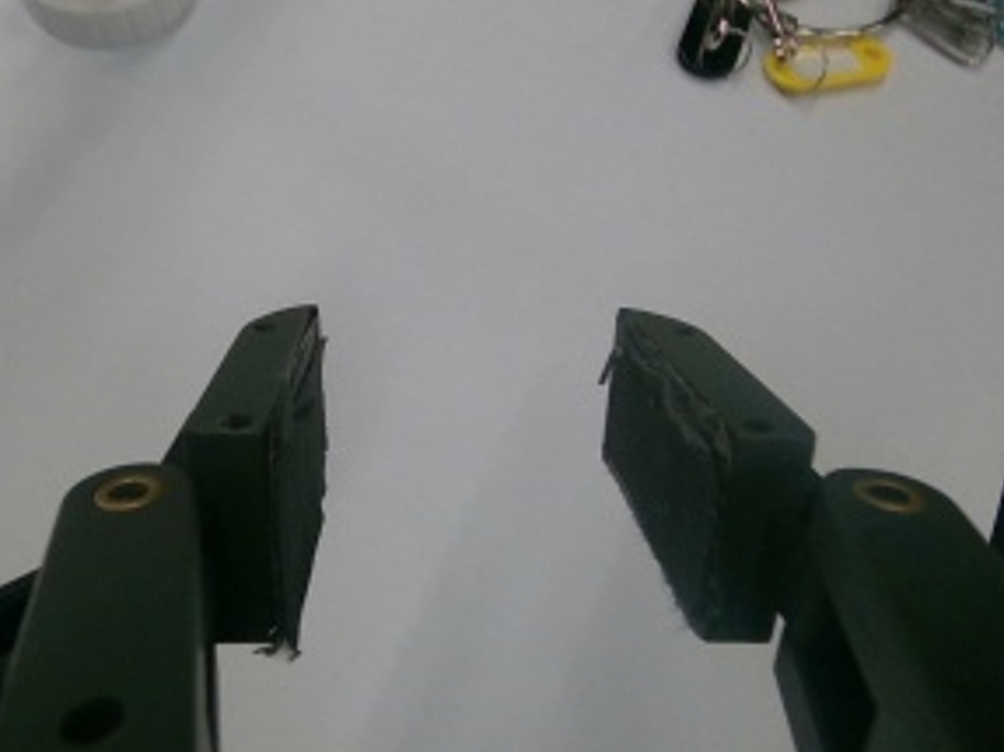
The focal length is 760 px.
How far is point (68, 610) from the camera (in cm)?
6.0
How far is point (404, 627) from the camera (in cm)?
20.0
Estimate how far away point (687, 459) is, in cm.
8.7
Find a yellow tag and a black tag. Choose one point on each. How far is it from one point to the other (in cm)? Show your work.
Yellow tag: at (834, 64), depth: about 26.8 cm
Black tag: at (715, 33), depth: about 26.3 cm
Gap in the image plane: about 4.5 cm
Depth gap = 26.8 - 26.3 = 0.5 cm
Distance = sqrt(gap in the image plane^2 + depth gap^2) = sqrt(4.5^2 + 0.5^2) = 4.5 cm
